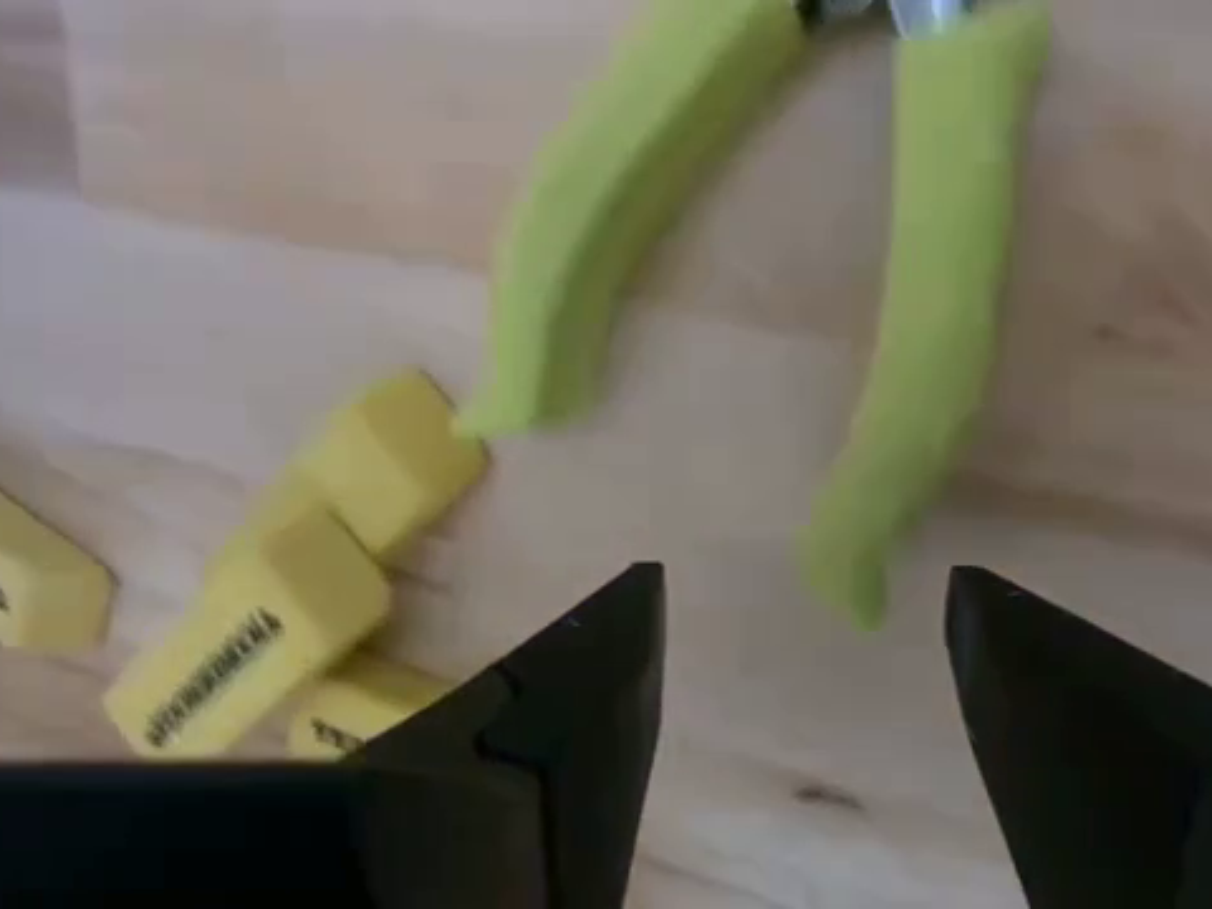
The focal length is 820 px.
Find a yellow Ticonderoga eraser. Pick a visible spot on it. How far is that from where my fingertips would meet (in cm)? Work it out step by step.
Where the fingertips would meet: pixel (809, 595), depth ~ 10.9 cm
Yellow Ticonderoga eraser: pixel (294, 594), depth ~ 12.7 cm
Forward = object depth - fingertip depth = 12.7 - 10.9 = 1.8 cm
Right of the fingertips ~ -7.8 cm
Down from the fingertips ~ 0.3 cm
Distance = sqrt(forward**2 + right**2 + down**2) = sqrt(1.8**2 + (-7.8)**2 + 0.3**2) = 8.0 cm
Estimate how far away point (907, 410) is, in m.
0.094
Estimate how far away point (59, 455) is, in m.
0.163
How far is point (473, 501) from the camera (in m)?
0.136
